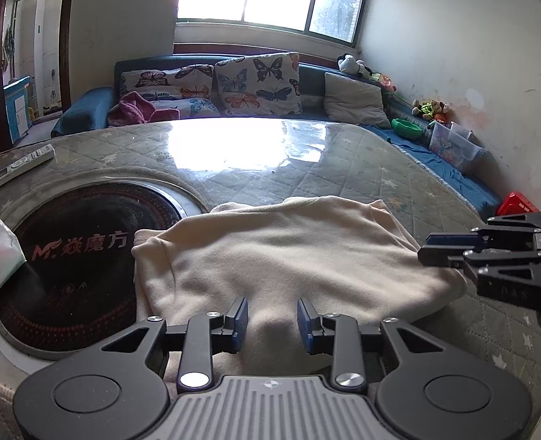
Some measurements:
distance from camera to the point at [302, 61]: 218.5 centimetres
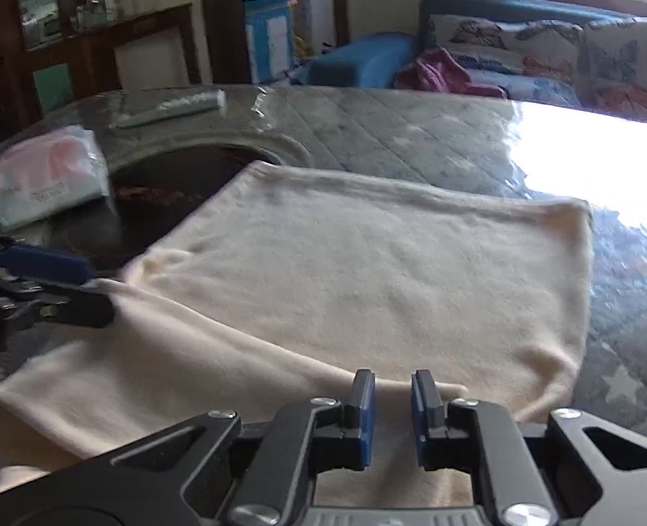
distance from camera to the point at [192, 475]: 7.0 centimetres
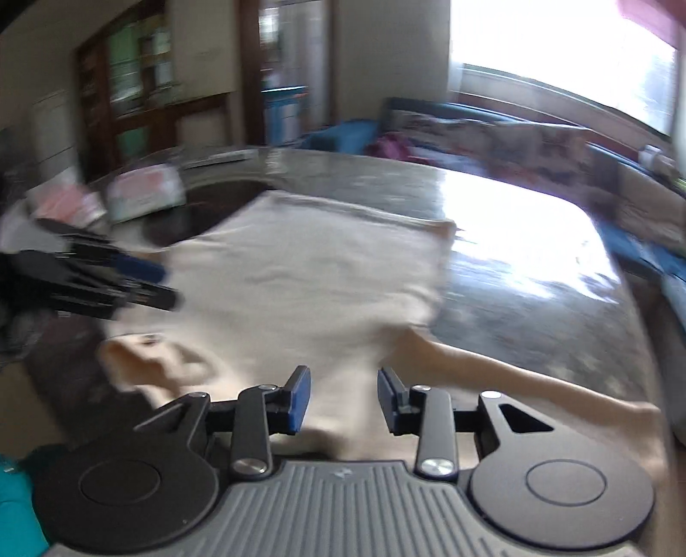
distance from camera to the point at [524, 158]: 145.6 centimetres
